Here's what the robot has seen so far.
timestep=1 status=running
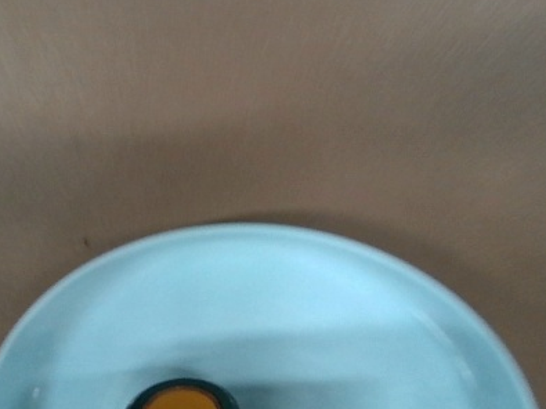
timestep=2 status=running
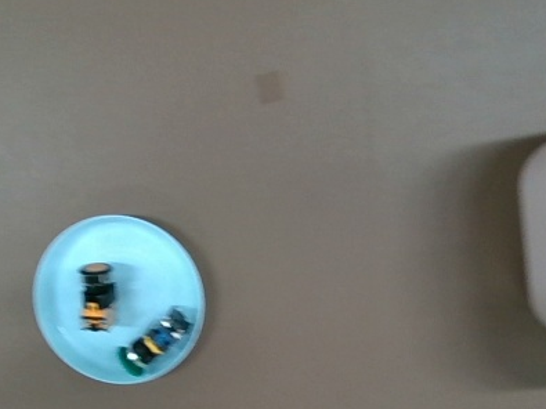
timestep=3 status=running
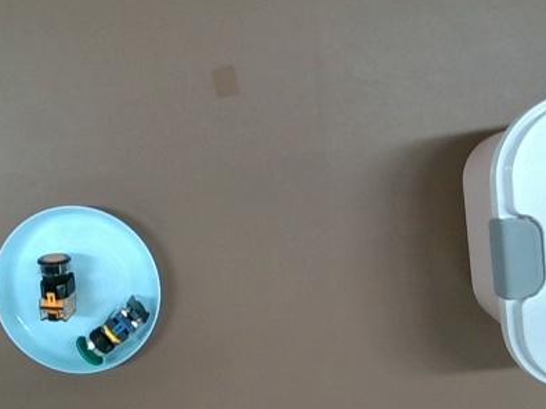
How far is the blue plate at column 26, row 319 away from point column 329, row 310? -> I get 33.8 cm.
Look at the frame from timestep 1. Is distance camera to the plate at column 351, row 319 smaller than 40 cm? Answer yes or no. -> Yes.
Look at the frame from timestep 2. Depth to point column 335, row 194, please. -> 56.6 cm.
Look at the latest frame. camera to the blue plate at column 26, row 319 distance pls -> Somewhere near 57.0 cm.
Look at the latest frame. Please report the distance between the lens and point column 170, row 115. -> 57.2 cm, roughly.
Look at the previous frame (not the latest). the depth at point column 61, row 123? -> About 57.0 cm.
